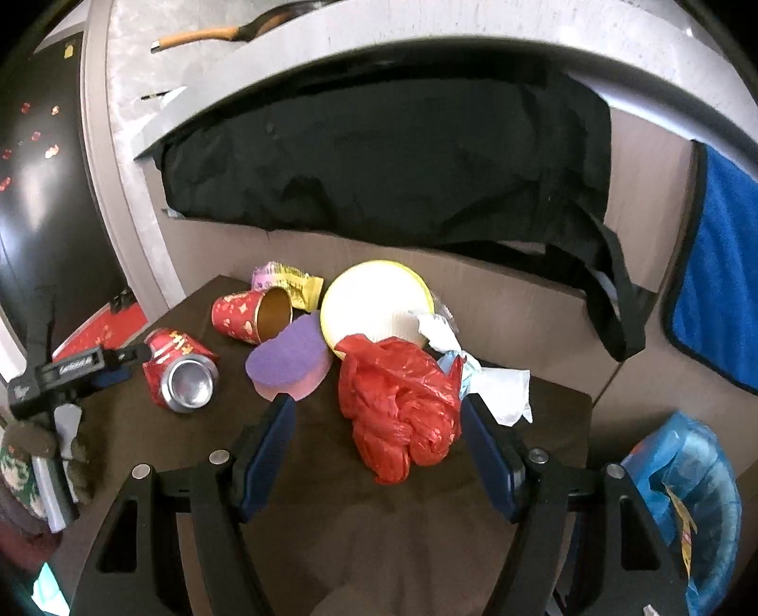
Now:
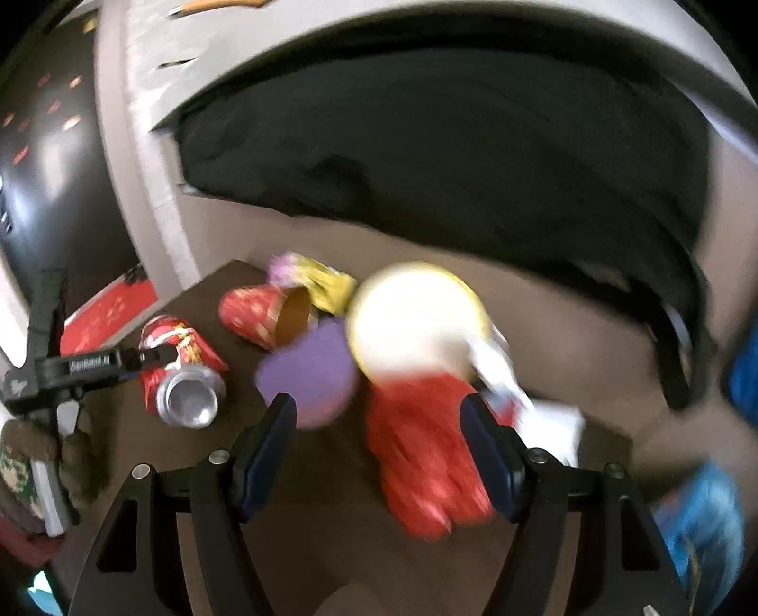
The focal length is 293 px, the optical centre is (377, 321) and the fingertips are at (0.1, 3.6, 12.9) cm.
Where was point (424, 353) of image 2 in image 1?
[385, 331]
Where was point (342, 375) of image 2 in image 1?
[318, 358]
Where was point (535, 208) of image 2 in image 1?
[460, 202]
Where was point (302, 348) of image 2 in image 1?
[285, 340]
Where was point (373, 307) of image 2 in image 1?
[340, 298]
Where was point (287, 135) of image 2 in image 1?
[260, 162]
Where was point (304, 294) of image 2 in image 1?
[283, 295]
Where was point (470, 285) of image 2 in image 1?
[419, 273]
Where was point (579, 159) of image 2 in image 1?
[492, 158]
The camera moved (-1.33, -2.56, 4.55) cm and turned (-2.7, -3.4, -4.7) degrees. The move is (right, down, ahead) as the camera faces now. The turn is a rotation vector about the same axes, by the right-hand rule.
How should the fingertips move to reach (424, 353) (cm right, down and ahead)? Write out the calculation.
Same point in image 1: (385, 331)
Lens distortion: small
Without the rotation = (385, 331) rotated by (2.7, 3.4, 4.7) degrees = (402, 319)
Shift in y = 319 - 353 = -34 px
Pixels from centre = 319 - 321 = -2 px
Depth = (focal length * move down - pixels from centre * move ahead) / shift = (293 * (-2.56) - (-2) * 4.55) / (-34) = (-750.08 - (-9.1)) / (-34) = -740.98 / (-34) = 21.8 cm
Right of the camera = (x - centre x) * depth / focal length = (424 - 377) * 21.8 / 293 = 3.5 cm
Down from the camera = (y - centre y) * depth / focal length = (353 - 321) * 21.8 / 293 = 2.4 cm
From the fingertips = (right, down, depth) - fingertips = (3.5, 2.4, 21.8) - (0.1, 3.6, 12.9) = (3.4, -1.2, 8.9) cm
Between the fingers? no
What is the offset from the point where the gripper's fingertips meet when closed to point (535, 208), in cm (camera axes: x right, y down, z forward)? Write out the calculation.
Same point in image 1: (460, 202)
Lens distortion: too large to triangulate
Depth by eye ~ 14.8 cm
Right of the camera ~ 9.5 cm
Down from the camera ~ -6.8 cm
From the fingertips = (right, down, depth) - fingertips = (9.5, -6.8, 14.8) - (0.1, 3.6, 12.9) = (9.4, -10.4, 1.9) cm
Between the fingers? no
